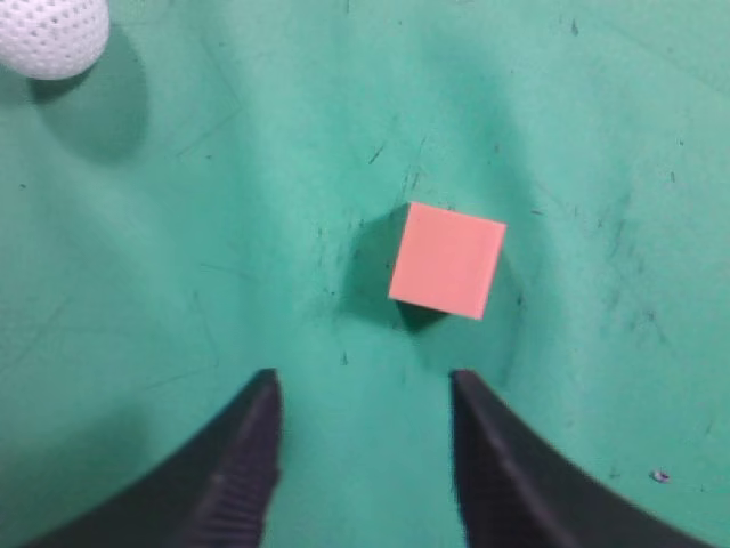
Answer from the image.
Query: Say the depth of point (111, 426).
Result: Roughly 209 mm from the viewpoint.
Query: Looking at this photo, what's the depth of the ball at pixel (51, 34)?
Result: 167 mm or so.
Query: How much distance separates the camera from the cube at pixel (447, 258)?
Result: Looks like 170 mm.
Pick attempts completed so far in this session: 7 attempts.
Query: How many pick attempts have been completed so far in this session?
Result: A total of 7 attempts have been completed so far.
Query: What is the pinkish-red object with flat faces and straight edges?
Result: It is a small, plain cube or block.
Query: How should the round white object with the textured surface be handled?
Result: It should be gripped gently and evenly around its middle so that it does not slip or roll away.
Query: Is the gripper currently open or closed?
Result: The gripper is open, with a clear gap between its two dark fingers.
